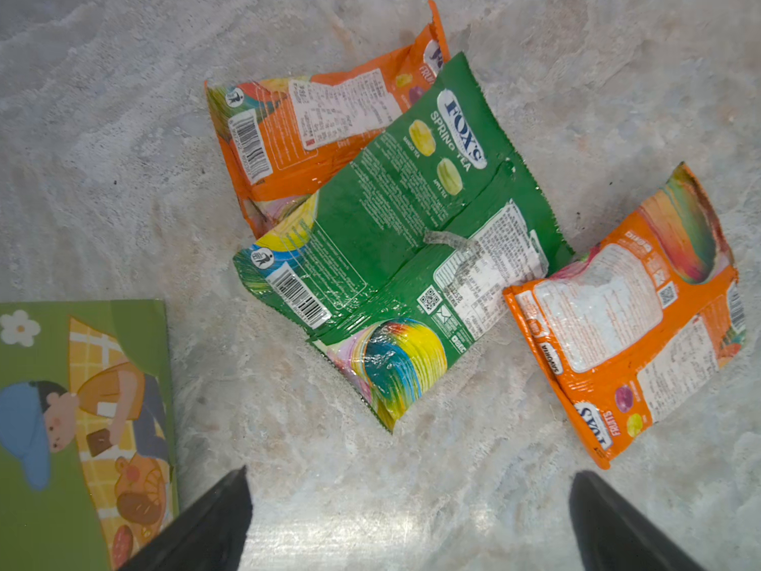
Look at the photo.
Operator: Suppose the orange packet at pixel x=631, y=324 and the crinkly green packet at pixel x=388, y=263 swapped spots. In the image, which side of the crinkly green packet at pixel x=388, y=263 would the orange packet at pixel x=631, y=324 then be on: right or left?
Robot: left
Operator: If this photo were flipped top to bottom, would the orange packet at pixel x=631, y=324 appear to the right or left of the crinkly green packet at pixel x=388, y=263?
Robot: right
